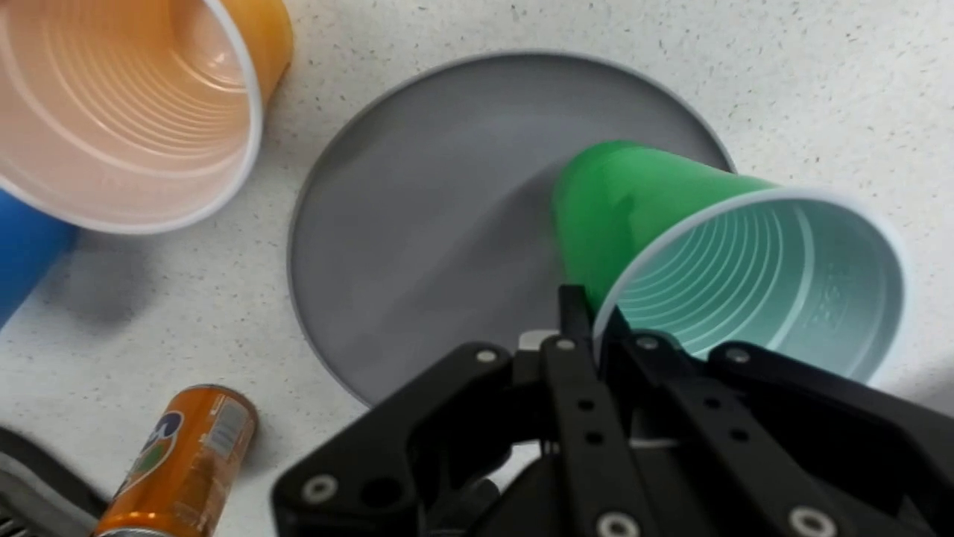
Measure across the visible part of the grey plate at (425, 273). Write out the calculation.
Actual size ≈ 23.8 cm
Edges: (314, 347), (625, 70)
Apparent size = √((625 − 314)² + (347 − 70)²) = 416 px
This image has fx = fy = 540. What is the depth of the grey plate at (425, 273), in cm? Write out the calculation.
Distance = focal length × actual size ÷ apparent size = 540 × 23.8 ÷ 416 = 30.9 cm
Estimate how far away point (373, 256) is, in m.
0.316
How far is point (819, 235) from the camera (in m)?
0.172
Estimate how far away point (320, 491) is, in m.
0.084
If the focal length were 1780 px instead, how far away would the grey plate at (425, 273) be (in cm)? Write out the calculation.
Distance = focal length × actual size ÷ apparent size = 1780 × 23.8 ÷ 416 = 101.8 cm
